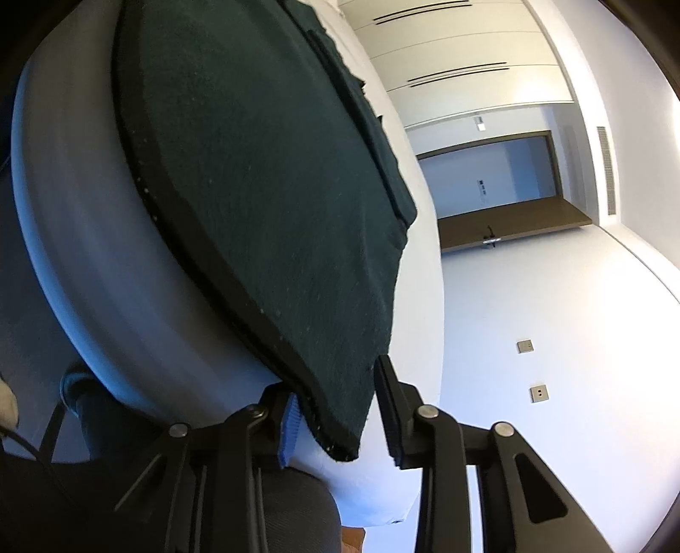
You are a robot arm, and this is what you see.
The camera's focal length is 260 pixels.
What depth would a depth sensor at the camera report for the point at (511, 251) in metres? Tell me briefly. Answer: 2.12 metres.
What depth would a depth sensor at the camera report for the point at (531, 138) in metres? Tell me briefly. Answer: 2.38 metres.
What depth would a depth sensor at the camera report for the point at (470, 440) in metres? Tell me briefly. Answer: 0.07 metres.
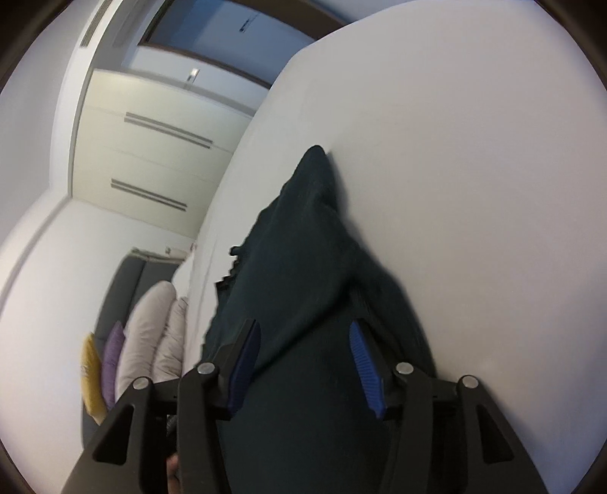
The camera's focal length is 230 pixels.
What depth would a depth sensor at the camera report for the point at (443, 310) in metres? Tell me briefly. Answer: 0.07 metres.
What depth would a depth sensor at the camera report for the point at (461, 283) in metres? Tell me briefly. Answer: 0.07 metres.
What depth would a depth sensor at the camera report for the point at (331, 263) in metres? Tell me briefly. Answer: 0.14 metres.
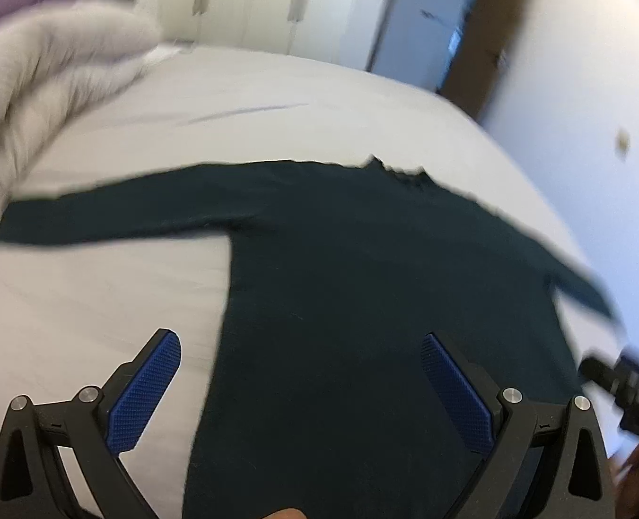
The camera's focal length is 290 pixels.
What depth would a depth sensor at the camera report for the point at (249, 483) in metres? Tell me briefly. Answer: 0.15 metres.
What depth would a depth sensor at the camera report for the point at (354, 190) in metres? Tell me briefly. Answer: 0.43 metres.
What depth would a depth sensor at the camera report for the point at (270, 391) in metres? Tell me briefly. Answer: 0.21 metres.
